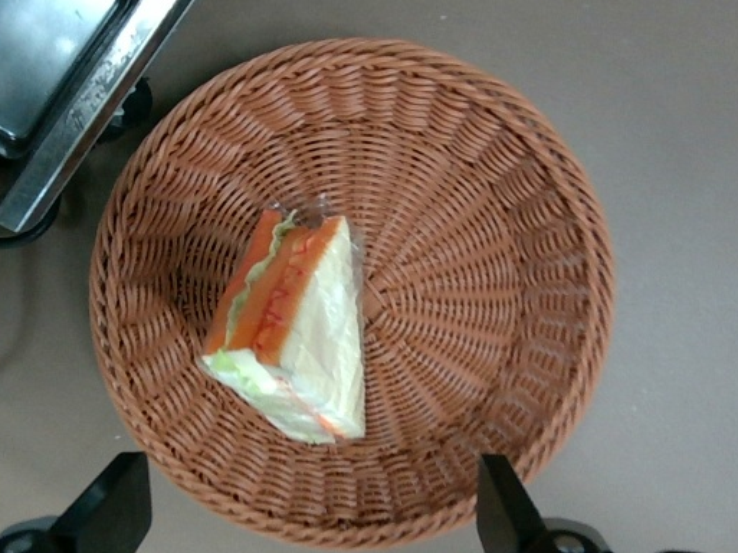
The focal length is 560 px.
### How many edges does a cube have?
A cube has 12 edges.

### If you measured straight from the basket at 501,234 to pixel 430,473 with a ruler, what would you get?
Around 15.9 centimetres.

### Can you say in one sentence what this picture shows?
It shows a view from above of a plastic-wrapped sandwich lying in a round wicker basket, with black gripper fingers at the bottom.

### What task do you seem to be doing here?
Picking or placing a wrapped sandwich.

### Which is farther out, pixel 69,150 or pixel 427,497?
I think pixel 427,497.

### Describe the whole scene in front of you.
A round, brown woven basket sits on a plain grey surface with a wrapped sandwich inside it. Part of a metallic object with dark feet shows in the upper left corner. Two black gripper fingers reach in from the bottom edge.

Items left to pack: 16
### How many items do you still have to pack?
I still have 16 items to pack.

